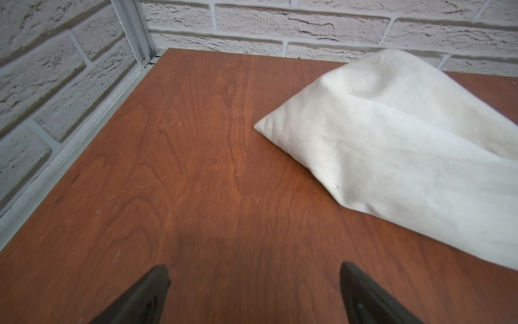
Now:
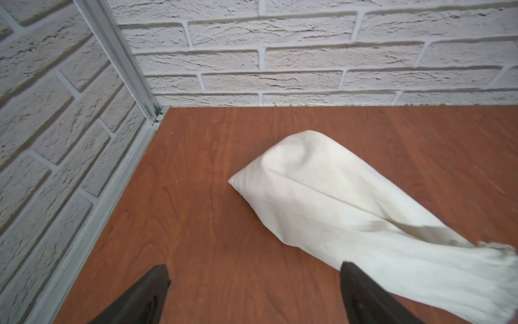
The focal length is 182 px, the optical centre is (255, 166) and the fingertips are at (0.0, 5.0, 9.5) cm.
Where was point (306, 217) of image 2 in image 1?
[410, 151]
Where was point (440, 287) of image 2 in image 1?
out of view
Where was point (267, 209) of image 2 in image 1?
[327, 151]
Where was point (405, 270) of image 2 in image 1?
out of view
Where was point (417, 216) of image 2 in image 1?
out of view
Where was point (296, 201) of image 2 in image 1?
[391, 128]
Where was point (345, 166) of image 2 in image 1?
[446, 93]
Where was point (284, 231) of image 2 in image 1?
[353, 184]
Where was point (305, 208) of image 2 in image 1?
[409, 137]
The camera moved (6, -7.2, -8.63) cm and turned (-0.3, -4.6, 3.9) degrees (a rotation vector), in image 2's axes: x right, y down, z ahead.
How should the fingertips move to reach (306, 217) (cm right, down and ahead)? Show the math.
Match in image 1: (410, 151)
Lens distortion: small
With the camera's turn undone = (410, 151) rotated by (0.3, 4.6, -3.9) degrees = (436, 137)
Disparity in x = 436 - 306 = 130 px
Pixels from centre = 436 - 255 = 181 px
Depth = (focal length * move right - pixels from centre * move ahead) / disparity = (182 * 6 - 181 * (-8.63)) / 130 = (1092 - (-1562.03)) / 130 = 2654.03 / 130 = 20.4 cm
Right of the camera ~ 5.8 cm
Down from the camera ~ 5.4 cm
Offset = (right, down, depth) - fingertips = (5.8, 5.4, 20.4) - (0.0, 5.0, 9.5) = (5.8, 0.4, 10.9) cm
If I closed now, would that point be between the fingertips? no
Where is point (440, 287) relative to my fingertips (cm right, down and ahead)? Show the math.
Match in image 1: out of view, so can't triangulate
Estimated depth ~ 18.4 cm
Right of the camera ~ 18.9 cm
Down from the camera ~ 11.5 cm
Offset = (right, down, depth) - fingertips = (18.9, 11.5, 18.4) - (0.0, 5.0, 9.5) = (18.9, 6.5, 8.9) cm
If I closed now, would that point be between the fingertips? no
